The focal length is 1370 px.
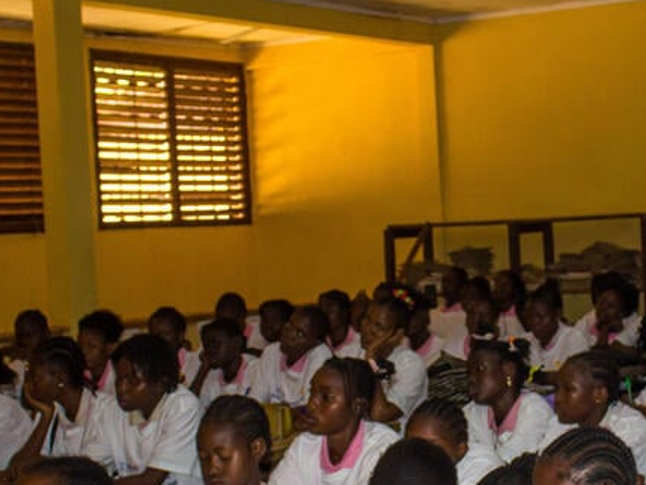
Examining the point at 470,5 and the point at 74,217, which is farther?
the point at 470,5

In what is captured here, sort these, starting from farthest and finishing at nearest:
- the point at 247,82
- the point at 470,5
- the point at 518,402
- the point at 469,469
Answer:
the point at 247,82 → the point at 470,5 → the point at 518,402 → the point at 469,469

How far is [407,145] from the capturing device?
11.5m

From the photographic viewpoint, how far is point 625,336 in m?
8.63

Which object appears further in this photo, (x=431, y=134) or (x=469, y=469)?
(x=431, y=134)

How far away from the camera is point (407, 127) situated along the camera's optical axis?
1148 centimetres

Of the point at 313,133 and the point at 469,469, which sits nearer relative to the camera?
the point at 469,469

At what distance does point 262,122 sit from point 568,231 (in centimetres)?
309

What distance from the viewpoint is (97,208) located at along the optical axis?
36.6 ft

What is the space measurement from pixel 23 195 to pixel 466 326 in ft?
11.6

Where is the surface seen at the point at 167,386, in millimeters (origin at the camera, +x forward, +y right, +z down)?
(6031, -664, 623)

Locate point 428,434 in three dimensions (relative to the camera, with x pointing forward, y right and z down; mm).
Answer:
(4358, 335, 614)

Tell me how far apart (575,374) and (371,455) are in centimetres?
88

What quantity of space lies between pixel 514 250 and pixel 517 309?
136 cm

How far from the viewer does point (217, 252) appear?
12062mm

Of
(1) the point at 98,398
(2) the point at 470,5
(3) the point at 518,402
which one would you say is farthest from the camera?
(2) the point at 470,5

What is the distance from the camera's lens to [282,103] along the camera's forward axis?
12.2m

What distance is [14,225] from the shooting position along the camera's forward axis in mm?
10483

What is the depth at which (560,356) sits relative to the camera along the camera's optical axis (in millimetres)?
8300

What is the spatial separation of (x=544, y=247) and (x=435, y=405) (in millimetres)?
6381

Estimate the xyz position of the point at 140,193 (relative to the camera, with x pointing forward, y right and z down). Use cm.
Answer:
(1148, -147, -39)

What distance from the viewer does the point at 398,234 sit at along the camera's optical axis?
1108cm

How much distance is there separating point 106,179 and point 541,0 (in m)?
3.72
